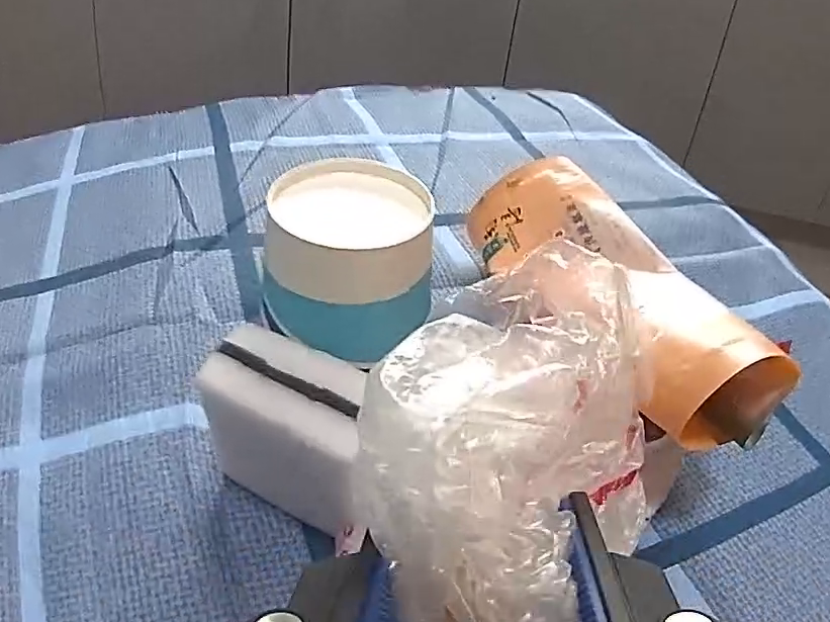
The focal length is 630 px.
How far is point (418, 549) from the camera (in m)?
0.10
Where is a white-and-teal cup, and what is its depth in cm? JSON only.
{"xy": [347, 261], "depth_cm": 16.7}
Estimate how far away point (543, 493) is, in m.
0.11
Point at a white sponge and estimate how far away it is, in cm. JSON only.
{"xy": [276, 413], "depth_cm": 15.8}
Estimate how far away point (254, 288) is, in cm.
26.4
